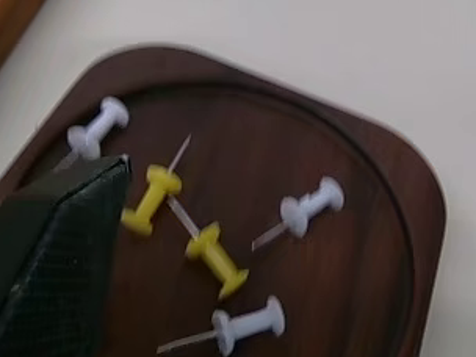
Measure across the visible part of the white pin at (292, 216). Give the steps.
True size ≈ 2.5 cm
Edge pixels: (253, 244), (339, 184)
Size in pixels = √((339 − 253)² + (244 − 184)²) = 105 px
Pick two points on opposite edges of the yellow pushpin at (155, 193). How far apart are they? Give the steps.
True size ≈ 2.8 cm
Edge pixels: (133, 232), (190, 135)
Size in pixels = √((190 − 133)² + (232 − 135)²) = 113 px
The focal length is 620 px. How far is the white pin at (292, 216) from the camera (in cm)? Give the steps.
Distance = focal length × true size ÷ size in pixels = 620 × 2.5 ÷ 105 = 14.8 cm
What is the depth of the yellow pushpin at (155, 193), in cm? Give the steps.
Distance = focal length × true size ÷ size in pixels = 620 × 2.8 ÷ 113 = 15.4 cm
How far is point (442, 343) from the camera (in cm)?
14.1
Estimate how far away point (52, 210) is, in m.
0.074
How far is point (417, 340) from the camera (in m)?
0.136
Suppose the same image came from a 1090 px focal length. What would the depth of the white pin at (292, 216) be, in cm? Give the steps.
Distance = focal length × true size ÷ size in pixels = 1090 × 2.5 ÷ 105 = 26.0 cm
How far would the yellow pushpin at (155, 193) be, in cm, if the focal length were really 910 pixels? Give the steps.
Distance = focal length × true size ÷ size in pixels = 910 × 2.8 ÷ 113 = 22.5 cm
